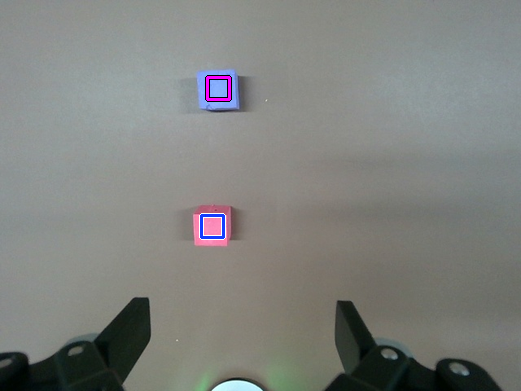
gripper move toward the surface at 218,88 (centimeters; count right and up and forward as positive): [-6.1, 20.8, 35.6]
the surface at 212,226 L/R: left
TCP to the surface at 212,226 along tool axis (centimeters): 39.2
